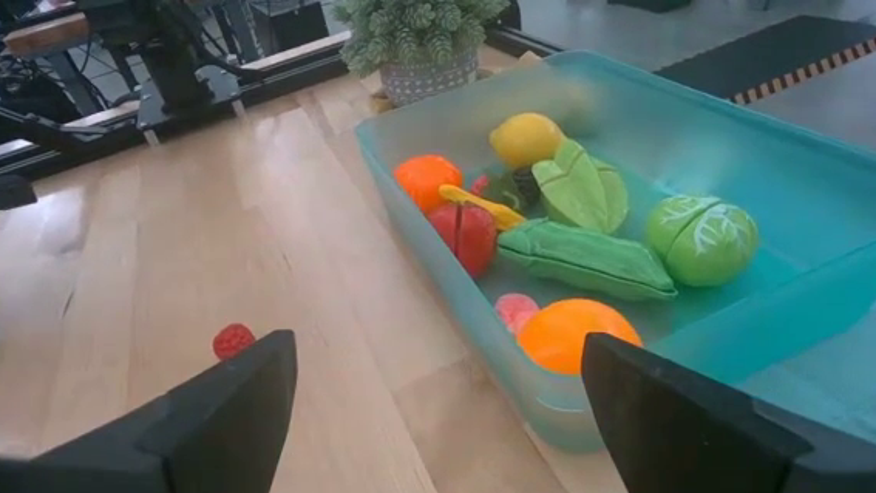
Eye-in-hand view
In the camera on the hand, the lemon at x=526, y=139 is how much up or down from the gripper center line? (Unit: millimeters)

up: 20 mm

How far should I advance the hand so its fingertips are level with the green pod at x=573, y=255? (Unit: millimeters)

161 mm

Quick sanity check: is the tupperware at x=787, y=333 closer than 100 mm to the end effector tips?

no

How far in the gripper's pointing direction does the lemon at x=526, y=139 lie beyond the fingertips? (Unit: millimeters)

273 mm

How far must I translate sideways so my jaws align with the green pod at x=573, y=255? (Unit: millimeters)

right: 84 mm

